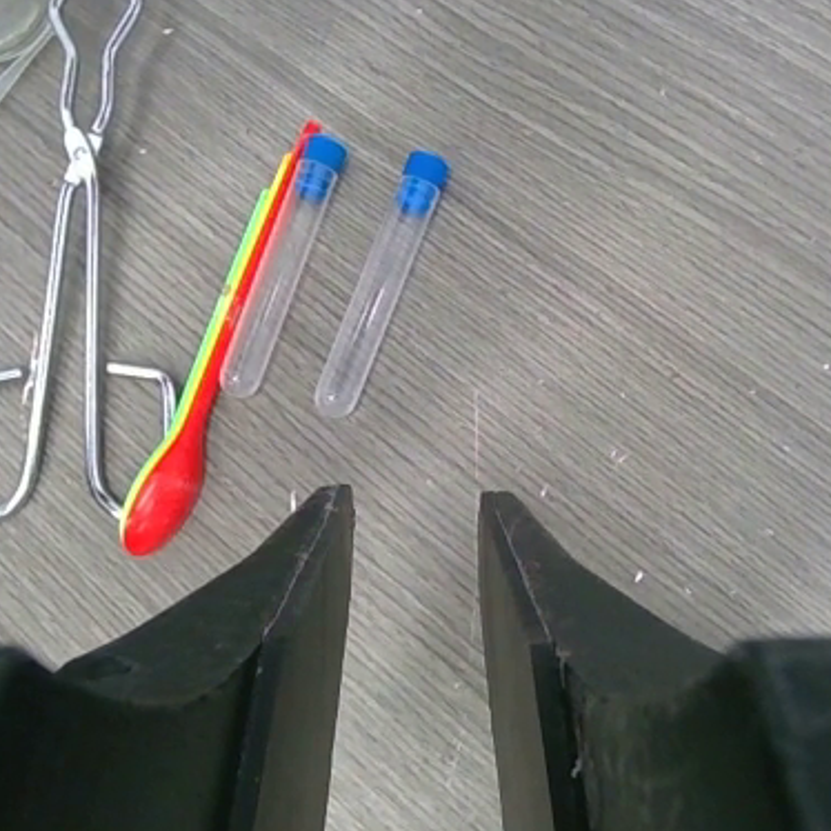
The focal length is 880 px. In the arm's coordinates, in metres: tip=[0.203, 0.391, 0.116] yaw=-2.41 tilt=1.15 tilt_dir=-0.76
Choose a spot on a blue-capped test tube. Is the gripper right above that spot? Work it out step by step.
Blue-capped test tube: pixel (425, 172)
Spot straight below the gripper: (477, 562)
Error right in the picture ~ -0.013 m
Error up in the picture ~ 0.115 m
Picture right, in the arm's axes = (cos(yaw), sin(yaw)) = (cos(-2.41), sin(-2.41)) = (-0.744, -0.668)
Picture up, in the arm's axes = (-sin(yaw), cos(yaw)) = (0.668, -0.744)
Move = error right * picture right + error up * picture up = -0.013 * (-0.744, -0.668) + 0.115 * (0.668, -0.744) = (0.086, -0.077) m
Goal = tip + move = (0.203, 0.391) + (0.086, -0.077) = (0.289, 0.314) m
Length of the move = sqrt(0.086**2 + (-0.077)**2) = 0.115 m
Lined up (within 0.02 m)? 0.115 >= 0.02, so no
